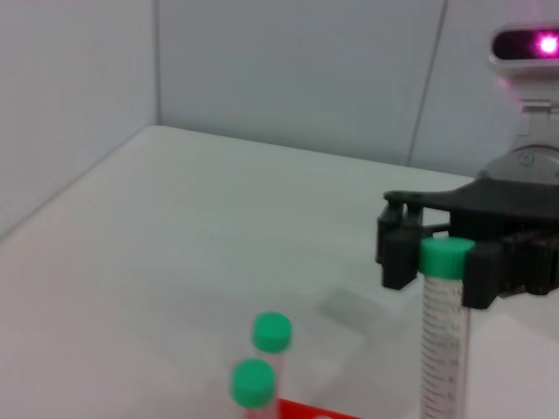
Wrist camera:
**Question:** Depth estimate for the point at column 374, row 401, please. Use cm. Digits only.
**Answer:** 38.6

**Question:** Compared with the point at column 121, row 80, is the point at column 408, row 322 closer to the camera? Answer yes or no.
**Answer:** yes

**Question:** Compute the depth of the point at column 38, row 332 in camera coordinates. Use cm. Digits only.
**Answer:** 40.7

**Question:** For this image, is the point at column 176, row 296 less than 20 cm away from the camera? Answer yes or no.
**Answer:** no

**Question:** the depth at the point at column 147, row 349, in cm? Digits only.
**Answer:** 40.4

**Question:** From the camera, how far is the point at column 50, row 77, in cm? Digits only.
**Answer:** 51.7

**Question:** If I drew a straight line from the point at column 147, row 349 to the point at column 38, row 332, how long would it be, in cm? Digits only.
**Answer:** 8.3

